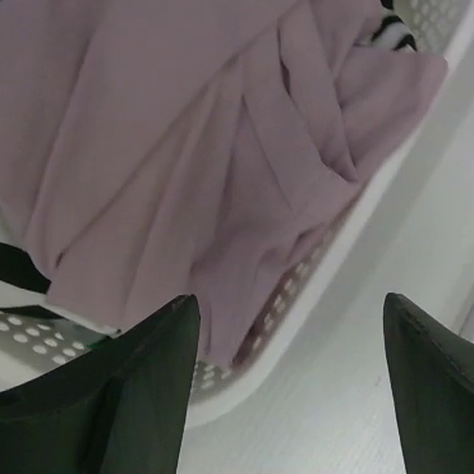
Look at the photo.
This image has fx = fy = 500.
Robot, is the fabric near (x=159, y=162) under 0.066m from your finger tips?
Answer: No
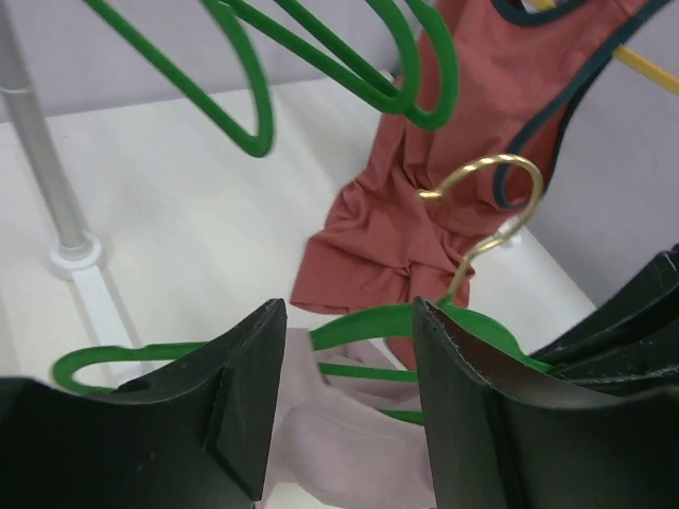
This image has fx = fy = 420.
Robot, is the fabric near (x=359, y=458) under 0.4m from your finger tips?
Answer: Yes
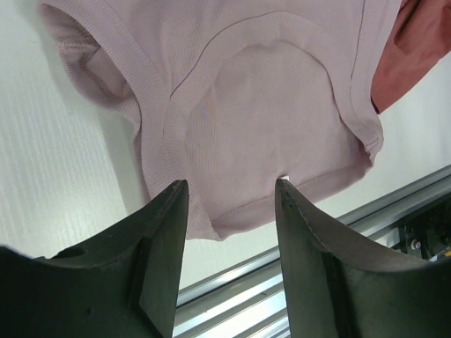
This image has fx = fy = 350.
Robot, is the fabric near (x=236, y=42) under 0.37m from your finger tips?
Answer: Yes
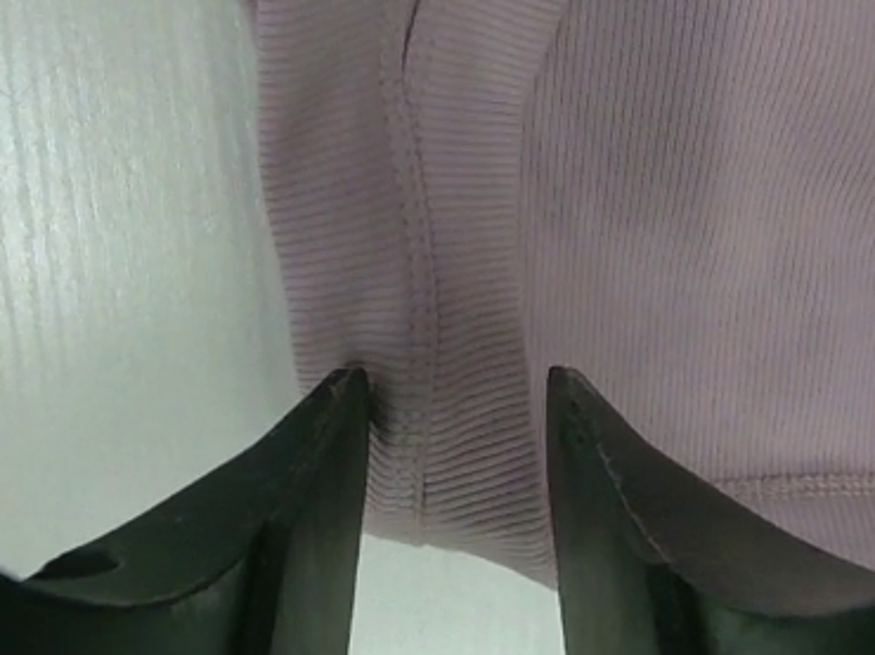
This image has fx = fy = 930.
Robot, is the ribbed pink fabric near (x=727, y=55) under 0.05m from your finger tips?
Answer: No
